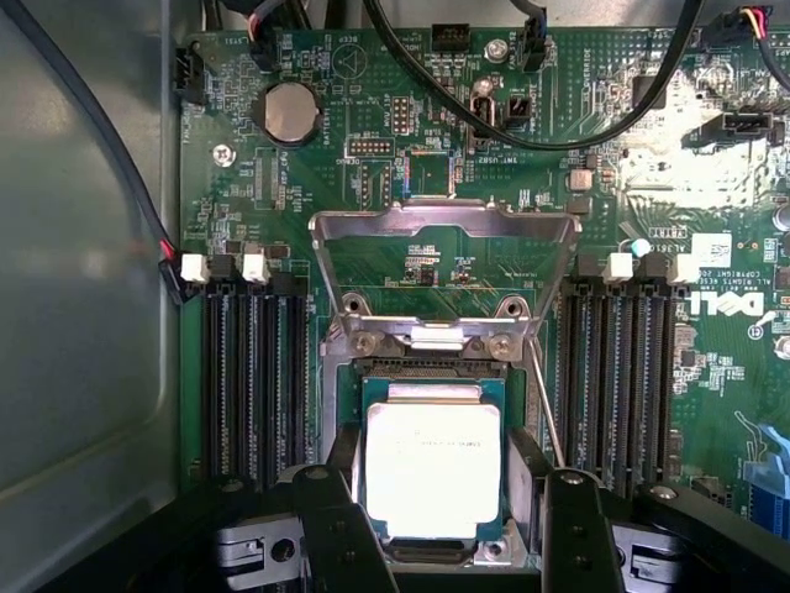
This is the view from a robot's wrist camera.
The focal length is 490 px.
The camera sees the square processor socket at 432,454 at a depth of 137 millimeters.
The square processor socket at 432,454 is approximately 38 millimeters in width.
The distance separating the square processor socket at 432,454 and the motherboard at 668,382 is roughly 89 millimeters.
